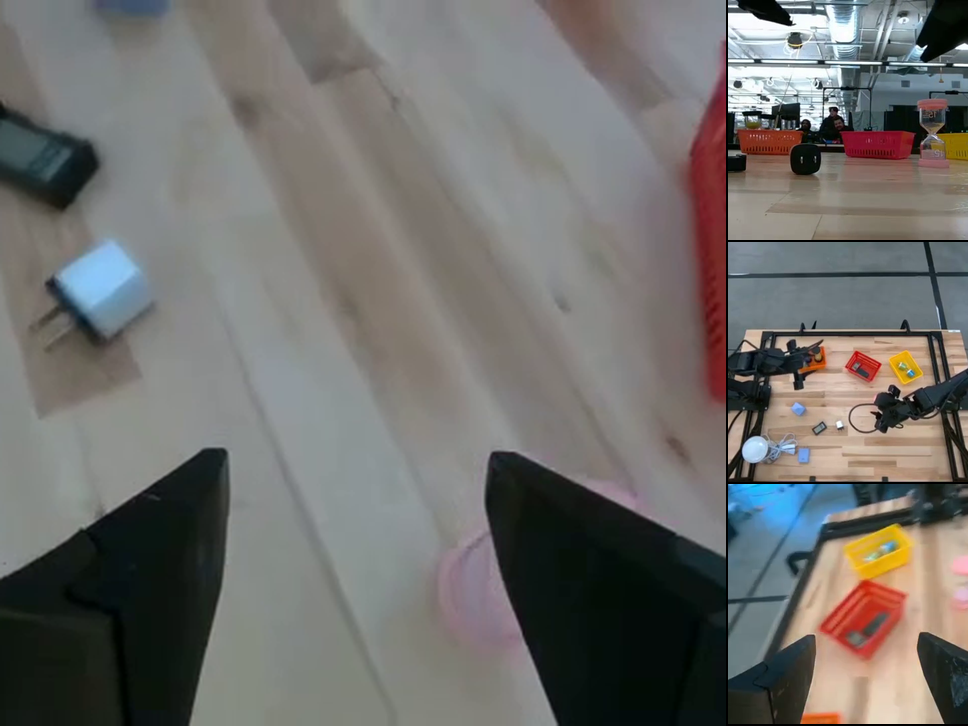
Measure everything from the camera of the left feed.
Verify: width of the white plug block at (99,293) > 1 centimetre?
Yes.

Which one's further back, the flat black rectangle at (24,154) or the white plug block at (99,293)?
The flat black rectangle, I'd say.

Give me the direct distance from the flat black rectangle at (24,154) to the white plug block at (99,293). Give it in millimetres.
They're about 101 millimetres apart.

